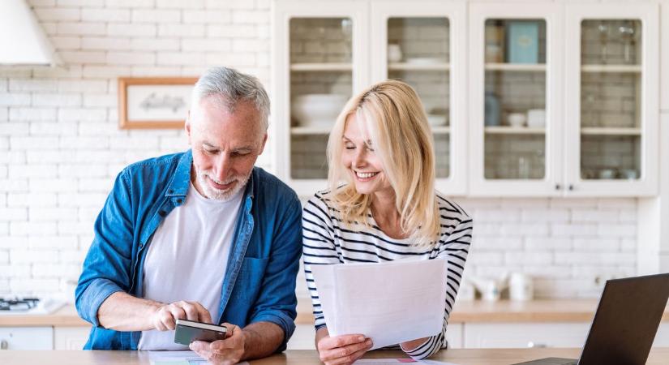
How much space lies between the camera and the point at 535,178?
11.7 ft

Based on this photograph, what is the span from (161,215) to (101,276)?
22 centimetres

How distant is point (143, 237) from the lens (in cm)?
192

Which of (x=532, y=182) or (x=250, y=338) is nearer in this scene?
(x=250, y=338)

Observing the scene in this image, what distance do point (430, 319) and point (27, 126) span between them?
269 centimetres

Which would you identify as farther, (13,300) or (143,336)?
(13,300)

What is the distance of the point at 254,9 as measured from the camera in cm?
370

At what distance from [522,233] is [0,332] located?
2.59m

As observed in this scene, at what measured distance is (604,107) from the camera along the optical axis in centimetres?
362

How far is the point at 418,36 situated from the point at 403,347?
205 centimetres

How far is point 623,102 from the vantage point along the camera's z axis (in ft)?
11.9

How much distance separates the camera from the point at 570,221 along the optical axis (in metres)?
3.86

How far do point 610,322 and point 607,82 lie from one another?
91.0 inches

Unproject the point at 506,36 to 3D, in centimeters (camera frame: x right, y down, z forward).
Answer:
(85, -72, 356)

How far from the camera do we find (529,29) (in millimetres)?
3566

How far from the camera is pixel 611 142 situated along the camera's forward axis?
363 cm

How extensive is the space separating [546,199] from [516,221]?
0.66 ft

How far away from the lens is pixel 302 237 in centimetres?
206

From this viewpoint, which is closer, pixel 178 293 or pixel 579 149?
pixel 178 293

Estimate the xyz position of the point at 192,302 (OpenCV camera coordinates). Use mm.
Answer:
(-330, 280, 1678)

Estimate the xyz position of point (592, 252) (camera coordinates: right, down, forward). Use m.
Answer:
(1.38, 0.38, 3.87)
